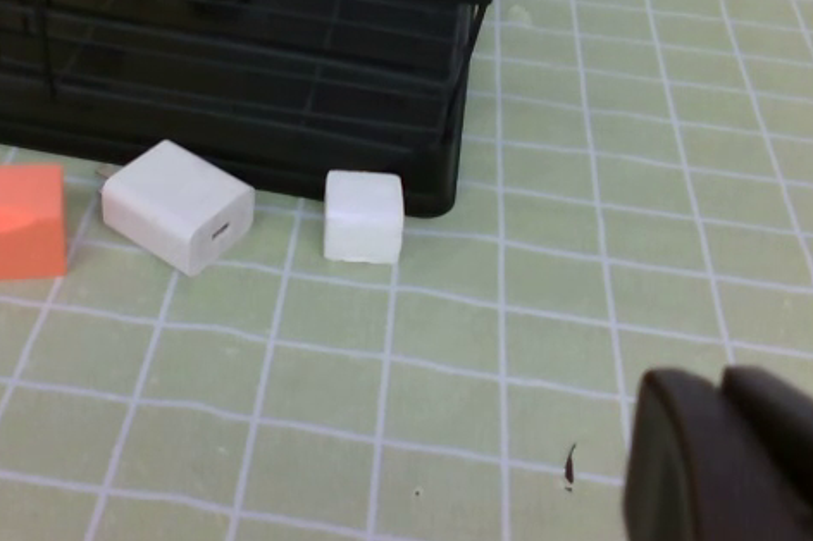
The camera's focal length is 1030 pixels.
<question>If someone looks at this photo as it is, which side, right or left, should they search for the orange block located at (x=19, y=197)?
a) right
b) left</question>
<answer>b) left</answer>
<question>If you sort the white block located at (x=169, y=200) and the orange block located at (x=19, y=197) by x ascending, which is at index 0, the white block located at (x=169, y=200) or the orange block located at (x=19, y=197)?
a) the white block
b) the orange block</question>
<answer>b) the orange block</answer>
<question>If the white block located at (x=169, y=200) were knocked straight sideways toward the closer of the photo's left and right edges, which edge would it head for, right or left?
a) left
b) right</question>
<answer>a) left</answer>
<question>If the wrist turned the camera toward the rack located at (x=279, y=21), would it be turning left or right?
a) right
b) left</question>
<answer>b) left</answer>
